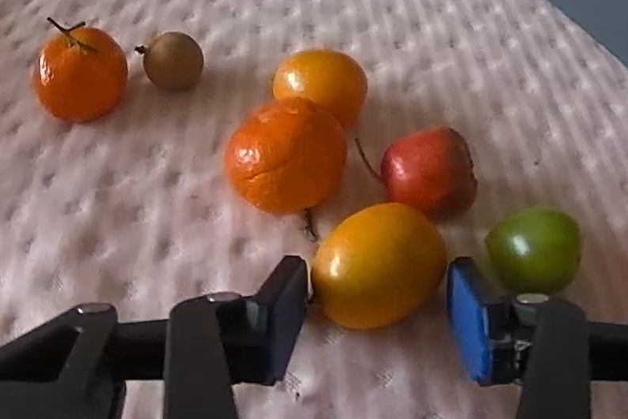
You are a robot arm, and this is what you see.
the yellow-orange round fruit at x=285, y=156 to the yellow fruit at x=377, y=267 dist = 51 millimeters
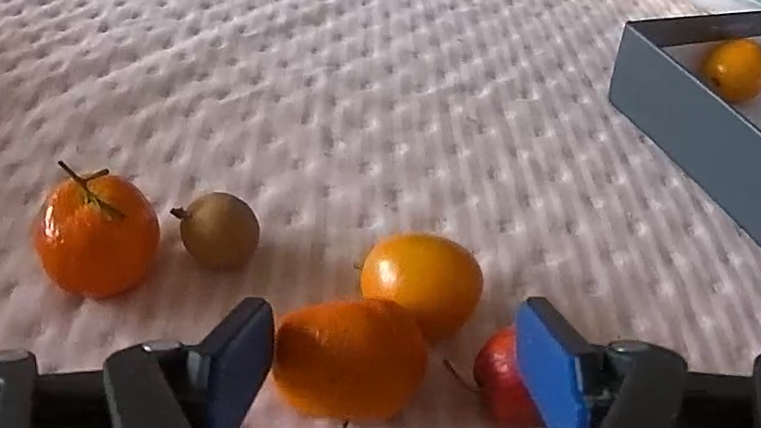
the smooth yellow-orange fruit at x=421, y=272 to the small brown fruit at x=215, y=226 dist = 66 millimeters
